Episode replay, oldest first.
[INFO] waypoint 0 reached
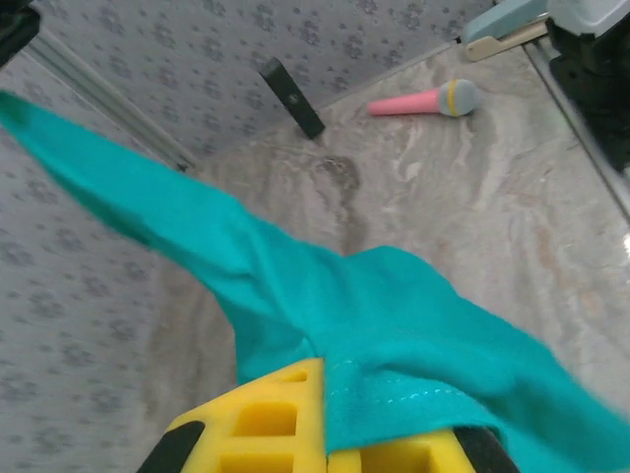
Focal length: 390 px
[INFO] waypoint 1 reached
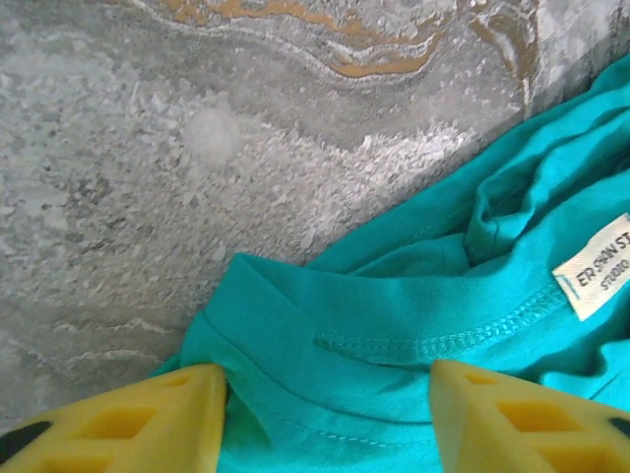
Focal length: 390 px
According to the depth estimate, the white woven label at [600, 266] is 11.3 cm from the camera.
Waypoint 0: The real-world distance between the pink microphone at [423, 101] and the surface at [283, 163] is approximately 27.2 cm.
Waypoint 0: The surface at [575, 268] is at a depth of 40.3 cm.
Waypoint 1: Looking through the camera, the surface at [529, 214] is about 10.5 cm away.
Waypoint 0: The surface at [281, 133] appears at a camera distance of 76.4 cm.
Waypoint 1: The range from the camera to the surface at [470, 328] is 9.8 cm.
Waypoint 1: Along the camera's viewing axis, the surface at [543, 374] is 11.7 cm out.
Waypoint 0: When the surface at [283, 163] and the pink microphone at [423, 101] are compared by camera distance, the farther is the surface at [283, 163].
